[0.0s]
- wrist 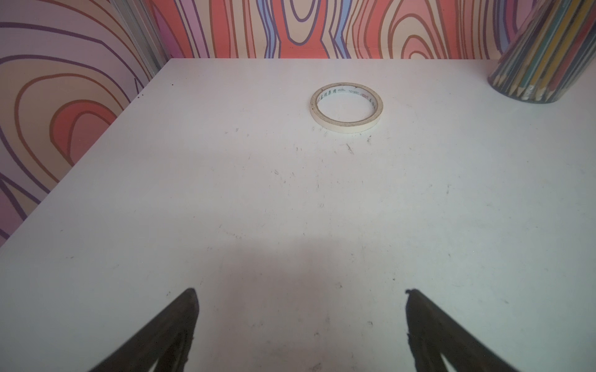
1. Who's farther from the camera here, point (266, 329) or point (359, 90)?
point (359, 90)
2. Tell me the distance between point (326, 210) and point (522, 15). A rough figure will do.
~438 mm
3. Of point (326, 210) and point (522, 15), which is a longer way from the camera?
point (522, 15)
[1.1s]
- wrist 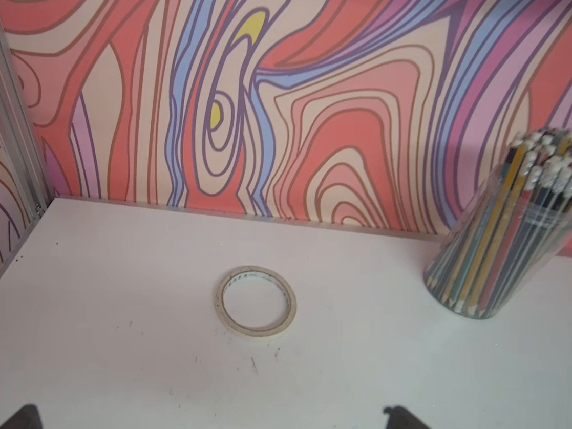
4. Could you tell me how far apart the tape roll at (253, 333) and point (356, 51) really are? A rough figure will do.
~308 mm
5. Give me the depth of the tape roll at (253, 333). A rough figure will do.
~356 mm
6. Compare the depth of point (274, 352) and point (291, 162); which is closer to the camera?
point (274, 352)
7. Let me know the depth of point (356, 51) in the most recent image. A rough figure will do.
~412 mm
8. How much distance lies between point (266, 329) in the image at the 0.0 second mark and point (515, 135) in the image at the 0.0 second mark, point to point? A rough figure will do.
~322 mm
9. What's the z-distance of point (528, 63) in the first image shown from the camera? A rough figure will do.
~251 mm
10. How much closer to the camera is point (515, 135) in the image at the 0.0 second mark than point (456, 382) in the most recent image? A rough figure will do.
143 mm
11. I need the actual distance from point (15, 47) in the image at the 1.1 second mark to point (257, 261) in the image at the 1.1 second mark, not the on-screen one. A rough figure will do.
~382 mm
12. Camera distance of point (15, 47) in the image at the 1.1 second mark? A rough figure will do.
~355 mm
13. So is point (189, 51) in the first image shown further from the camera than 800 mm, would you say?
no
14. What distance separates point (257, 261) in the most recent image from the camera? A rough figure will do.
~439 mm
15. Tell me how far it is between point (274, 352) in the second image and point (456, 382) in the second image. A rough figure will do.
~180 mm
